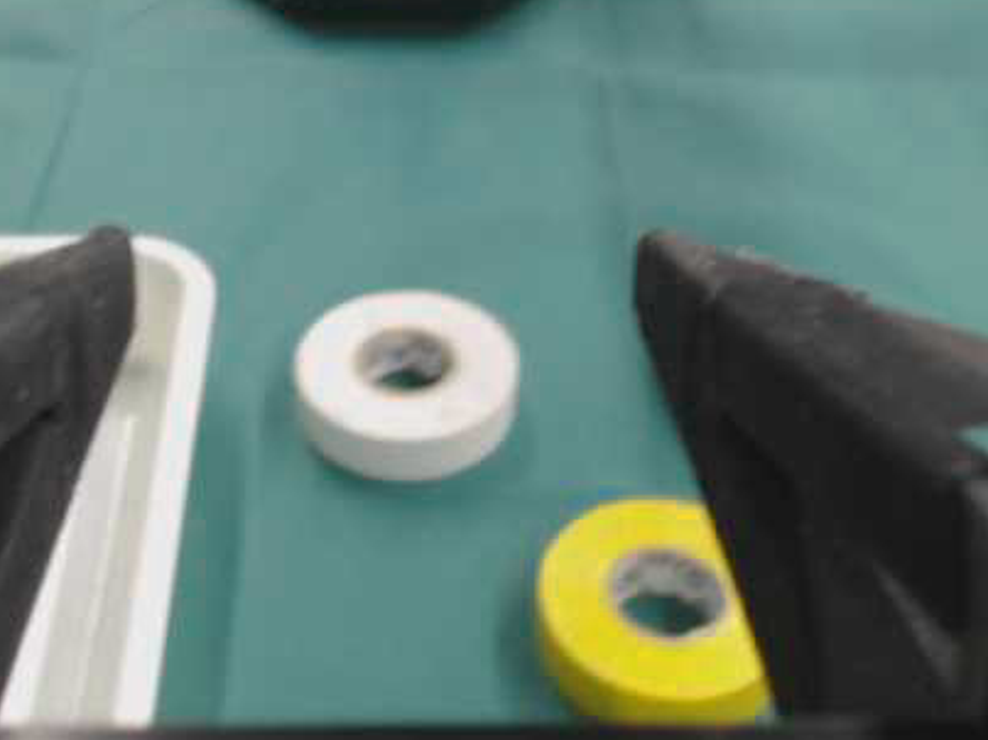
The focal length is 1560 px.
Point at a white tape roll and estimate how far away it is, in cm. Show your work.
Location: (405, 376)
Edges: (297, 385), (516, 385)
Size in the image = 516 - 297 = 219 px
Physical size ≈ 7.4 cm
Depth = focal length × physical size / size in the image = 1560 × 7.4 / 219 = 52.7 cm
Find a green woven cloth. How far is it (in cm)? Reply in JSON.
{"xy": [910, 143], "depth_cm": 68.4}
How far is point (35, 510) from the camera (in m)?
0.136
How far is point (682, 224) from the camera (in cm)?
63.3
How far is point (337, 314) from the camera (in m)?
0.558
